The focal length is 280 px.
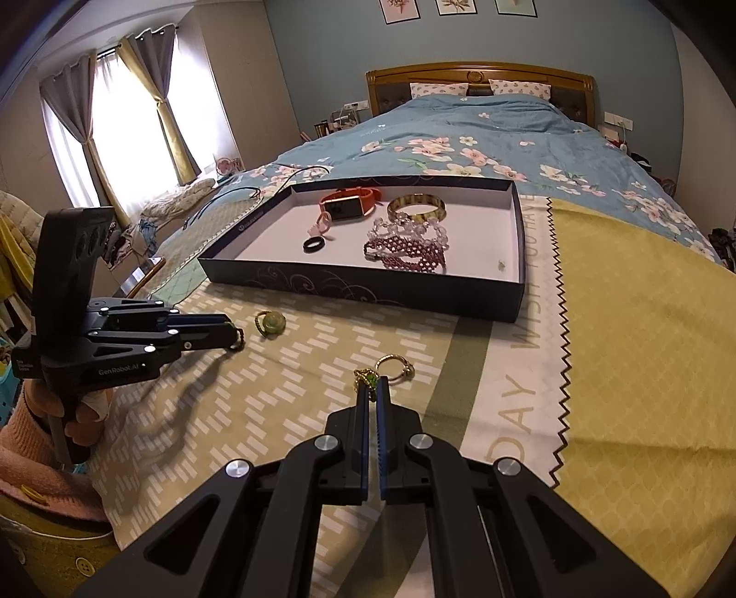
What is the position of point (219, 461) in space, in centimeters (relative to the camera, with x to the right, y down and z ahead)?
(-8.8, 8.3, 13.3)

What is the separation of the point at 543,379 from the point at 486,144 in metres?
0.906

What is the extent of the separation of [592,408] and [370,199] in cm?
28.8

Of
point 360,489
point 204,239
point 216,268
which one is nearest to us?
point 360,489

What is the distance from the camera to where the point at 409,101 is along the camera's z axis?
157.5cm

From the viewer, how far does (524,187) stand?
0.469 meters

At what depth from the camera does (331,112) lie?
7.173 feet

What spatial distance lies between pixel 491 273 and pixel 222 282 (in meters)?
0.256

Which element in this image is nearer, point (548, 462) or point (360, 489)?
point (360, 489)

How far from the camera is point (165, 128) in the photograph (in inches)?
60.43

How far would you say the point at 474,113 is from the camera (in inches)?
49.61

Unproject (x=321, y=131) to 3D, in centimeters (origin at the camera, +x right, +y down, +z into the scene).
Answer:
(-43.0, -166.7, 209.2)

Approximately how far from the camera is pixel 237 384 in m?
0.172

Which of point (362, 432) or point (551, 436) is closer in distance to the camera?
point (362, 432)

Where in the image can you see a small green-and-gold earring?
[368, 377]

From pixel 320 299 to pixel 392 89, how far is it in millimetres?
2375

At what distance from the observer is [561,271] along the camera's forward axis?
18.7cm

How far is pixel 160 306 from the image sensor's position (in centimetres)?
18.6
